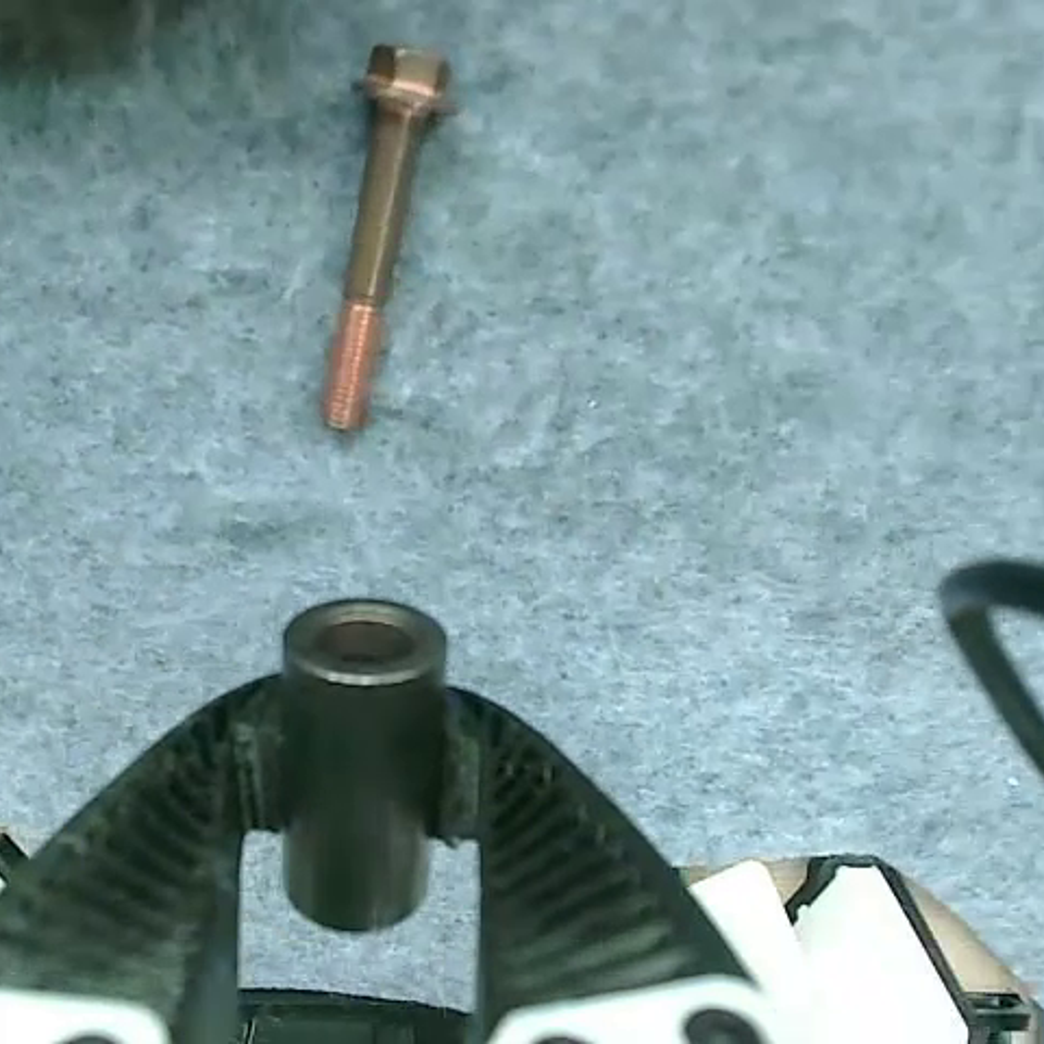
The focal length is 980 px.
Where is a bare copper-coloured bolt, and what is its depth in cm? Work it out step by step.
Pixel: (405, 81)
Edges: (365, 424), (411, 50)
Apparent span = √((411 − 365)² + (424 − 50)²) = 377 px
True span ≈ 7.5 cm
Depth = focal length × true span ÷ apparent span = 980 × 7.5 ÷ 377 = 19.5 cm
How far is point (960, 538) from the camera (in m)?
0.221
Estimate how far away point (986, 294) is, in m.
0.203
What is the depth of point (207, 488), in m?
0.225
